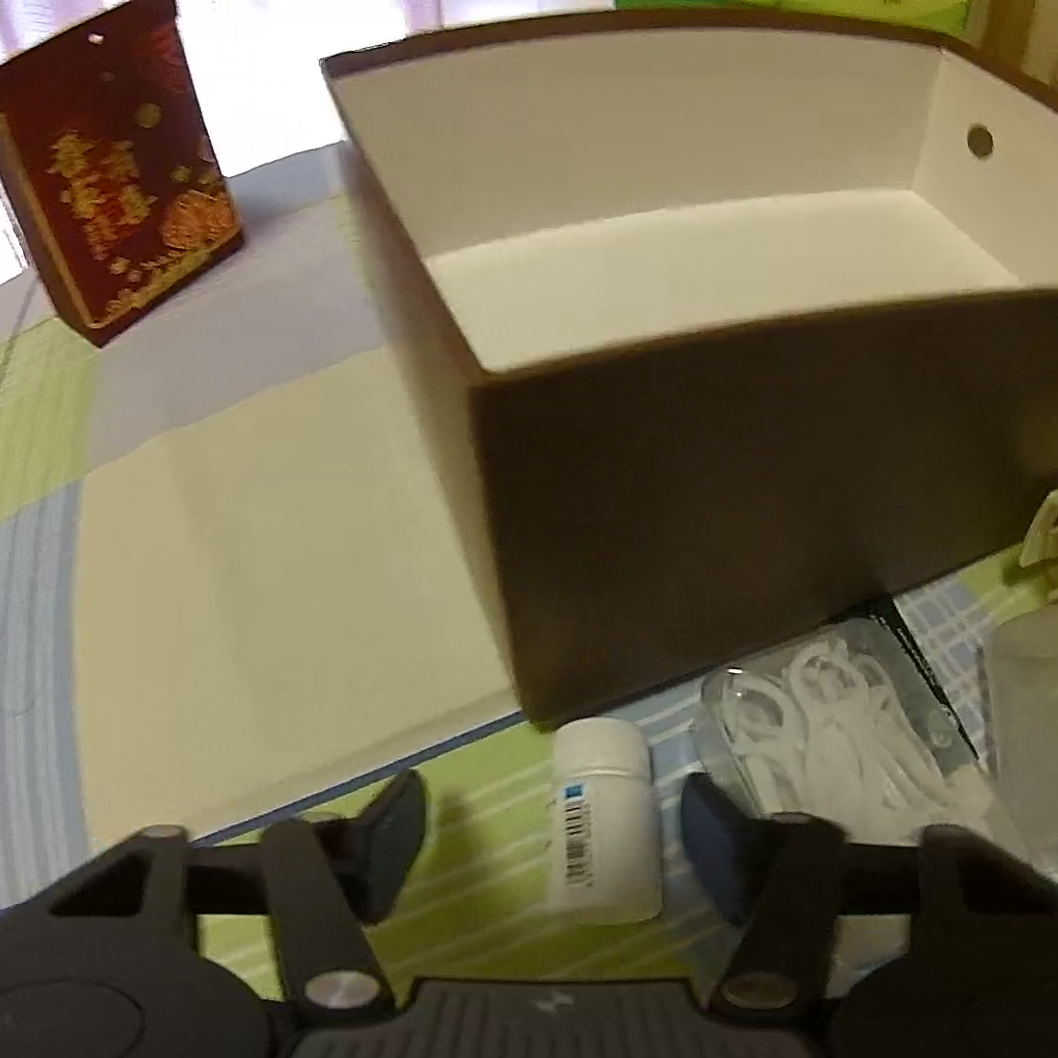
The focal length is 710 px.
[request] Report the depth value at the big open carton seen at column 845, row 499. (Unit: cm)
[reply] approximately 14.3cm
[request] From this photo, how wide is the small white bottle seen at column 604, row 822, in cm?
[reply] approximately 2.5cm
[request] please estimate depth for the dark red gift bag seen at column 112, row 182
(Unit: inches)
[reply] approximately 9.4in
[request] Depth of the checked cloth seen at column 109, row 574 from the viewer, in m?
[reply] approximately 0.225m
